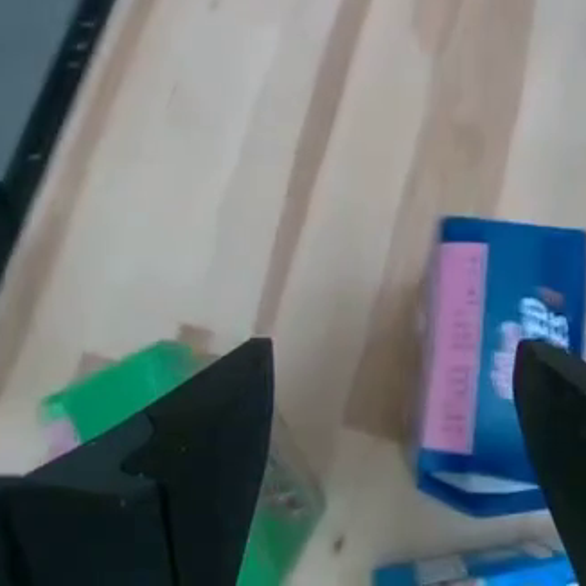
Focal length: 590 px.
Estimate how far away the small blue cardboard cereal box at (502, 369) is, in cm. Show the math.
Real span ≈ 7.4 cm
Edge pixels: (492, 514), (513, 224)
Apparent span = √((513 - 492)² + (514 - 224)²) = 291 px
Distance = focal length · real span / apparent span = 590 · 7.4 / 291 = 15.0 cm
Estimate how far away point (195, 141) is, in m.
0.306
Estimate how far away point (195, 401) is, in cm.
7.6
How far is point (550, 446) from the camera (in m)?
0.091
